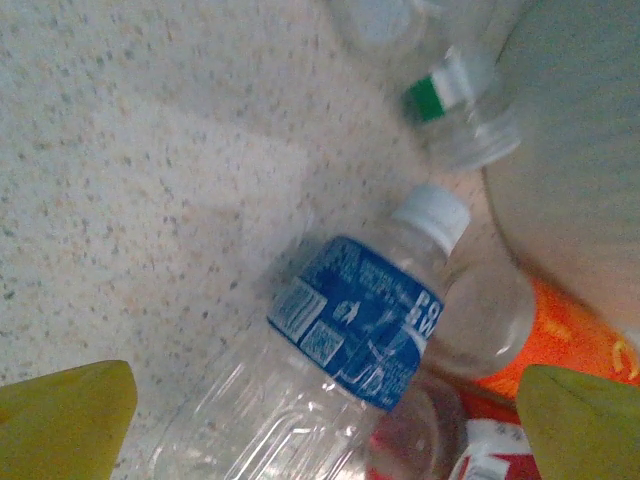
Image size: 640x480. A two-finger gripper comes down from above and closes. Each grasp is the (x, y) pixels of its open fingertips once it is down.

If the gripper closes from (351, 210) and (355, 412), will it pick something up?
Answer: Yes

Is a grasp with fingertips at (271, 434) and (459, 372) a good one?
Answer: No

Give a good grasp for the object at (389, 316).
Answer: [[363, 407], [366, 201]]

